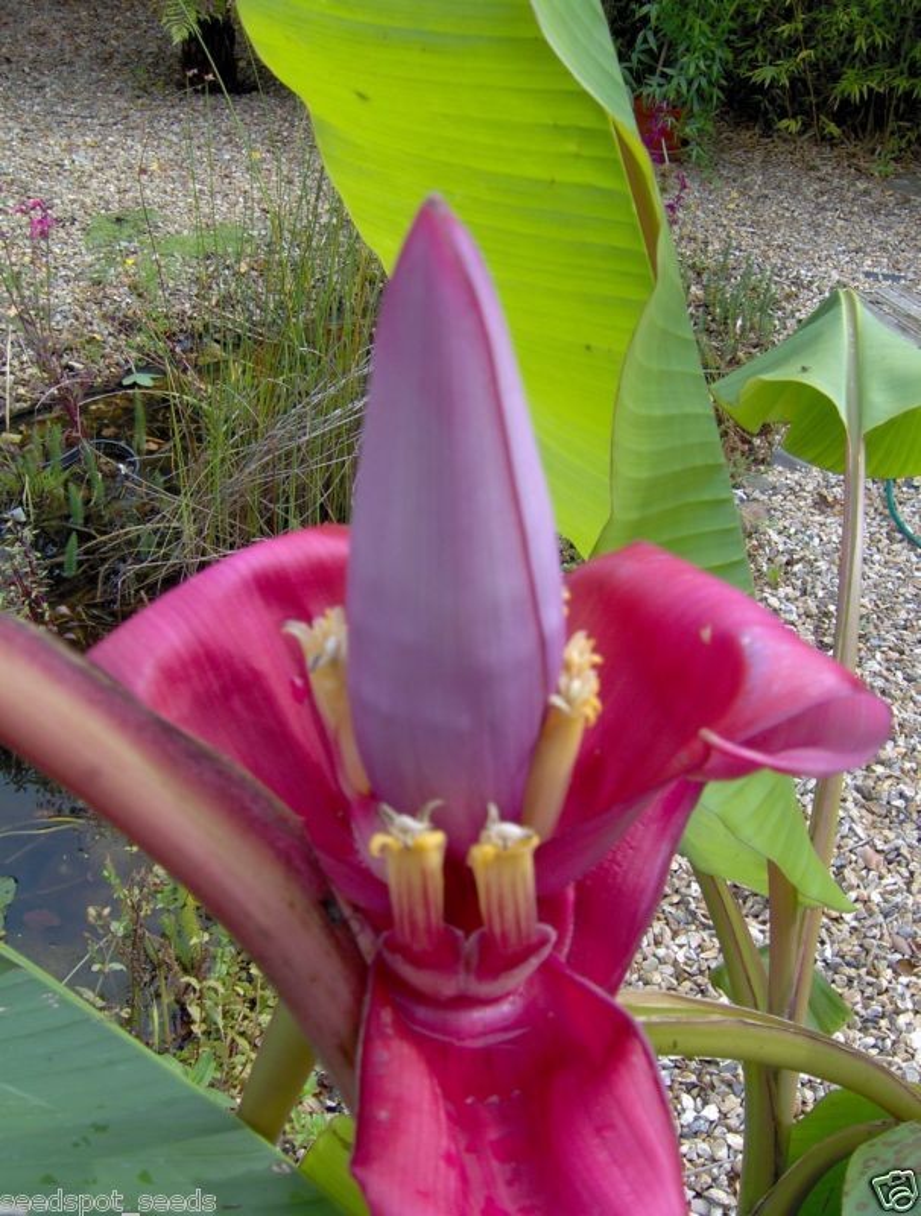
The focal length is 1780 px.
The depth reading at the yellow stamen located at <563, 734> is 0.37 metres.
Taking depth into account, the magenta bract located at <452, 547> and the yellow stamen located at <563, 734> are 0.05 metres apart.
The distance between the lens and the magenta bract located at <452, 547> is 0.35 metres.
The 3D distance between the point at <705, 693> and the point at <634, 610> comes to 0.03 metres.
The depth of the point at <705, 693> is 0.38 metres.
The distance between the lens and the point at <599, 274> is 0.53 metres.
